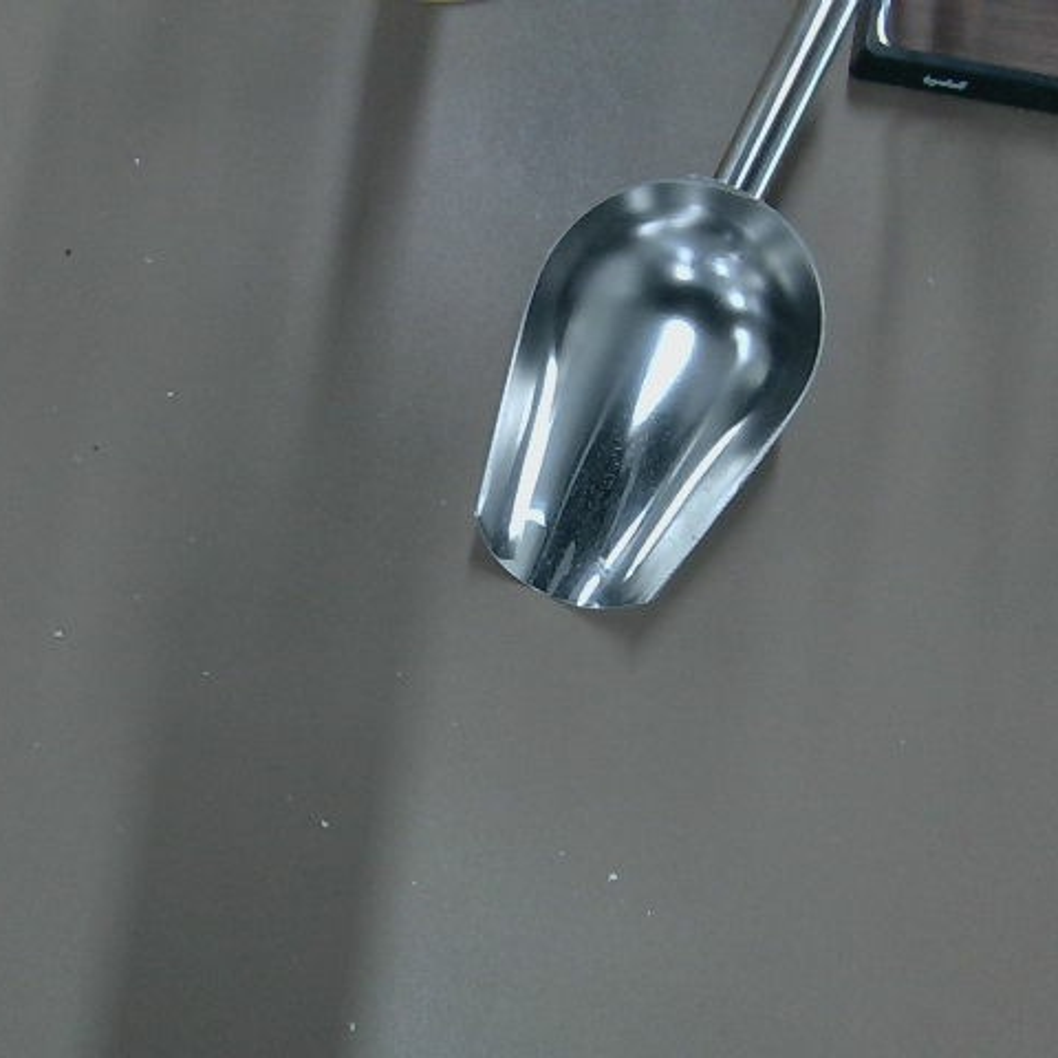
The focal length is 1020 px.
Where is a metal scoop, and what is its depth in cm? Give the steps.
Position in the image: (668, 342)
Edges: (574, 605), (774, 56)
Size in pixels = √((774 − 574)² + (605 − 56)²) = 584 px
Physical size ≈ 19.8 cm
Depth = focal length × physical size ÷ size in pixels = 1020 × 19.8 ÷ 584 = 34.6 cm
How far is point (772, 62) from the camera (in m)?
0.34
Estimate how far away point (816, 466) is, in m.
0.37
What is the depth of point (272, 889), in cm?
35.9
